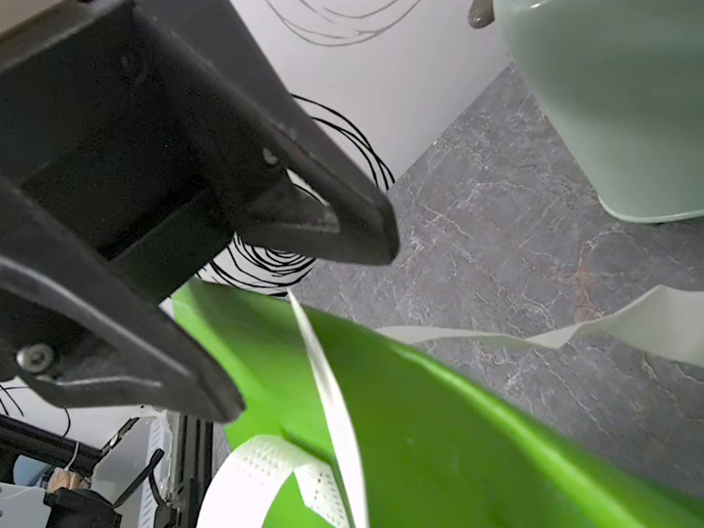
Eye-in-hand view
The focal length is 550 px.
### Depth estimate for pixel <437, 38>, please. In mm, please.
608 mm

### Depth estimate for pixel <236, 178>, please. In mm, please.
152 mm

### Depth estimate for pixel <19, 139>, please. In mm, please.
128 mm

### Depth estimate for pixel <31, 77>, please. In mm, please.
127 mm

### Depth estimate for pixel <553, 399>, please. In mm, please.
328 mm

### Depth estimate for pixel <13, 221>, please. In mm, please.
102 mm

